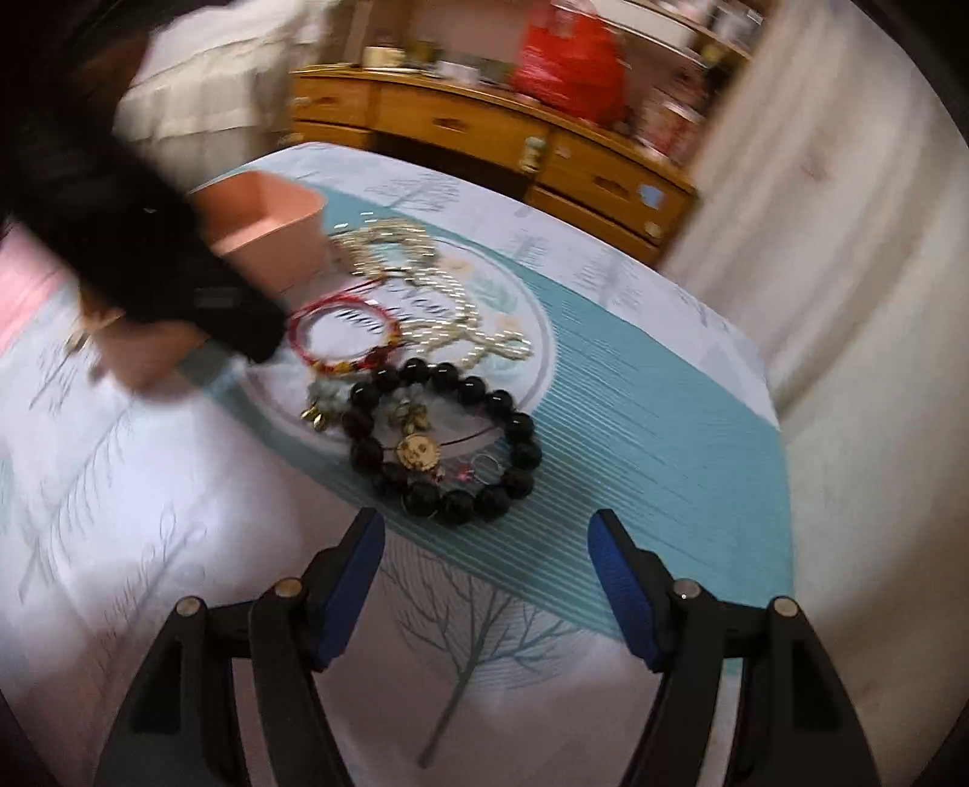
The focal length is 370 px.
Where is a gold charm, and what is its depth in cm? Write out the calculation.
Position in the image: (418, 452)
Edge pixels: (395, 452), (439, 452)
Size in pixels = 439 - 395 = 44 px
Real size ≈ 2.0 cm
Depth = focal length × real size / size in pixels = 370 × 2.0 / 44 = 16.8 cm
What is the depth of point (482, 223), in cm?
31.4
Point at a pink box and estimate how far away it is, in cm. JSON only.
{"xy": [260, 220], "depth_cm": 23.8}
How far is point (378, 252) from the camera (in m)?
0.247
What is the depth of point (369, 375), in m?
0.185
